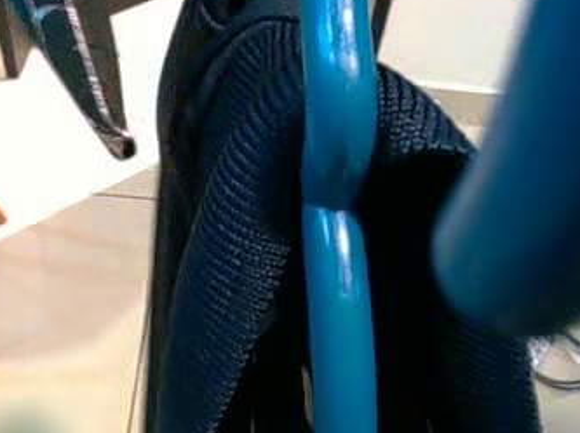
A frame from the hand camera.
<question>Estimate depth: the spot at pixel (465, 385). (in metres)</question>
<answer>Maybe 0.076m.</answer>
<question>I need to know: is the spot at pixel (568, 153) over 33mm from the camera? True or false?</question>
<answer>True.</answer>
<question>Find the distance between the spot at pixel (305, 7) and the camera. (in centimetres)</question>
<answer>That's 7.1cm.</answer>
